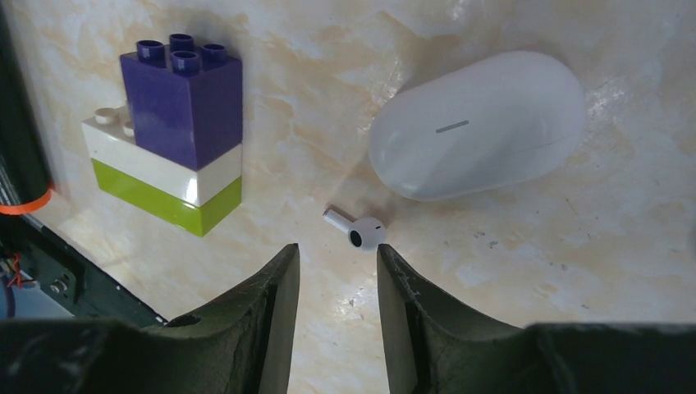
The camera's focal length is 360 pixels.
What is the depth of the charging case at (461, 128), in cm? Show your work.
Real size ≈ 6.4 cm
Edges: (369, 150), (584, 100)
Apparent size = √((584 − 369)² + (150 − 100)²) = 221 px
Distance from the camera = focal length × real size ÷ apparent size = 360 × 6.4 ÷ 221 = 10.4 cm
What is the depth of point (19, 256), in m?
0.331
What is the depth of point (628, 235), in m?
0.125
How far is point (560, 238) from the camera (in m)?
0.136
